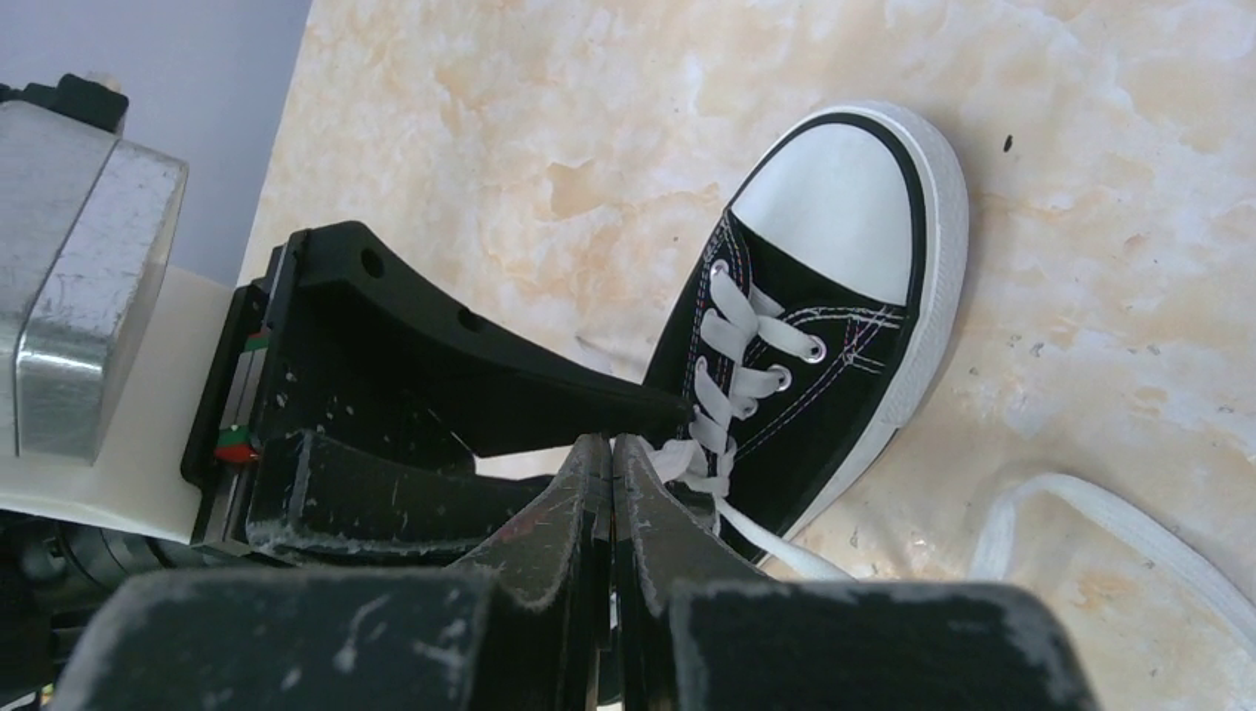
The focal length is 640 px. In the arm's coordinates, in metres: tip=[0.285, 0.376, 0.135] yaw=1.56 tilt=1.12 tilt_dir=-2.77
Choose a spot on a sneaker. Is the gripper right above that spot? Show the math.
Sneaker: pixel (804, 336)
Where the gripper would land: (773, 444)
Error right in the image ≈ 0.017 m
Error up in the image ≈ 0.035 m
Image right, in the arm's axes = (cos(yaw), sin(yaw)) = (cos(1.56), sin(1.56)) = (0.011, 1.000)
Image up, in the arm's axes = (-sin(yaw), cos(yaw)) = (-1.000, 0.011)
Move = error right × image right + error up × image up = 0.017 × (0.011, 1.000) + 0.035 × (-1.000, 0.011) = (-0.035, 0.017) m
Target = tip + move = (0.285, 0.376) + (-0.035, 0.017) = (0.250, 0.393) m
Distance to move = √((-0.035)² + 0.017²) = 0.039 m
Lined up (within 0.02 m)? 0.039 ≥ 0.02, so no
